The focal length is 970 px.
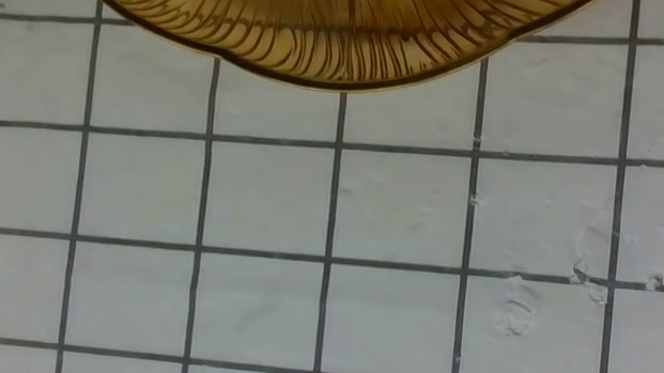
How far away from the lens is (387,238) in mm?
331

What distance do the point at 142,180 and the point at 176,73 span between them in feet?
0.133

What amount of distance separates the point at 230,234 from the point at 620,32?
0.150 m

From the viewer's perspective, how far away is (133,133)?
0.362 m

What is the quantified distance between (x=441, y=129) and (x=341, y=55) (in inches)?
1.65

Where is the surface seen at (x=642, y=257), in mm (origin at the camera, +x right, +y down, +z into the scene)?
(100, 23, 308)

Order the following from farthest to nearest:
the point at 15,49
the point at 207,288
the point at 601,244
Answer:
the point at 15,49 > the point at 207,288 > the point at 601,244

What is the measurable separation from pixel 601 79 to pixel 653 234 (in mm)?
54

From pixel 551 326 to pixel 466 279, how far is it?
0.105ft

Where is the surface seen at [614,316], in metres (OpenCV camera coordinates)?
(0.091, 0.042, 0.307)

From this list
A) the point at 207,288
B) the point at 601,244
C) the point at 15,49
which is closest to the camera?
the point at 601,244

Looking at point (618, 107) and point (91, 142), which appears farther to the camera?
point (91, 142)

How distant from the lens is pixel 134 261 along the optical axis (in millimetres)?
355

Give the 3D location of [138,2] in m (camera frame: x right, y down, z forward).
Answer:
(-0.064, -0.061, 0.334)

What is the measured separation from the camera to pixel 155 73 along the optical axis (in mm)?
362

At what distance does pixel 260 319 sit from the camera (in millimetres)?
339

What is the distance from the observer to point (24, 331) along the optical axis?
362 mm

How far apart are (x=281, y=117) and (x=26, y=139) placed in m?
0.100

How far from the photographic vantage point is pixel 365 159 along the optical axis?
1.106ft

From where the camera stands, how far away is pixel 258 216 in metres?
0.345

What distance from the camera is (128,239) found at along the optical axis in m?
0.356

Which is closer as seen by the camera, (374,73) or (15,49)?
(374,73)

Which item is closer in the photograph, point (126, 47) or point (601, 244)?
point (601, 244)
